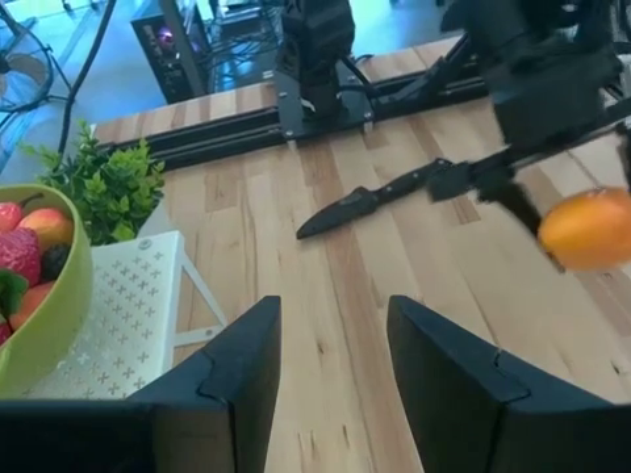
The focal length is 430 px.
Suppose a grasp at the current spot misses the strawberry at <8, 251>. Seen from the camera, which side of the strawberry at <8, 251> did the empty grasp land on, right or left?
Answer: Right.
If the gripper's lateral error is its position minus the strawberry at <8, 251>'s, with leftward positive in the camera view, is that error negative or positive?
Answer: Negative.
